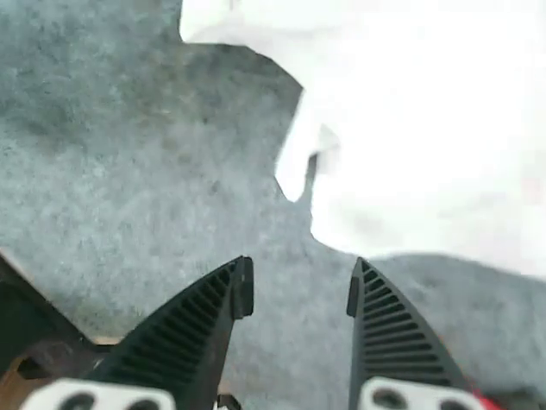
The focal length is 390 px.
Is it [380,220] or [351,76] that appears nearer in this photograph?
[351,76]

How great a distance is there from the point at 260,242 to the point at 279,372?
0.100m

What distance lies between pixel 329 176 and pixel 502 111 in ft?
0.287

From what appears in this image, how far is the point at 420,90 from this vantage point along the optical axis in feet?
0.590

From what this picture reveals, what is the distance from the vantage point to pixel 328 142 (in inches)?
7.41

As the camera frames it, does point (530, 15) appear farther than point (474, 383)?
No

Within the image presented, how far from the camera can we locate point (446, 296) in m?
0.230

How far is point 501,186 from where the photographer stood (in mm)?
201

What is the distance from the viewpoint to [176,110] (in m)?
0.188

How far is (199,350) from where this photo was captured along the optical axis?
0.091 m

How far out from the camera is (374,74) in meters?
0.176

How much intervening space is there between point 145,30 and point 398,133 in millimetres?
126

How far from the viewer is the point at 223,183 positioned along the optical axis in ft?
0.667

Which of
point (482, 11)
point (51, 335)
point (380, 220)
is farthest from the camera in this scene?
point (51, 335)

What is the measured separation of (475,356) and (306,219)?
14.9 cm

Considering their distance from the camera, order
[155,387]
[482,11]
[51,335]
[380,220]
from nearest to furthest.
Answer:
1. [155,387]
2. [482,11]
3. [380,220]
4. [51,335]

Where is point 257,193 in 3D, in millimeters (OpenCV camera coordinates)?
(-8, -6, 205)

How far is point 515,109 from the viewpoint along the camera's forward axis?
18.5 centimetres

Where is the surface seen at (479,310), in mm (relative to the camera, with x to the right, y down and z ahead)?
(125, 64, 234)

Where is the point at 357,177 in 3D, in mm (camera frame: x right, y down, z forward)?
(44, -14, 200)

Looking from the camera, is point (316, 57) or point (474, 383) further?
point (474, 383)

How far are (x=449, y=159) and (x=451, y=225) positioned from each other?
3.9cm

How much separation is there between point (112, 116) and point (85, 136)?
1.8 centimetres
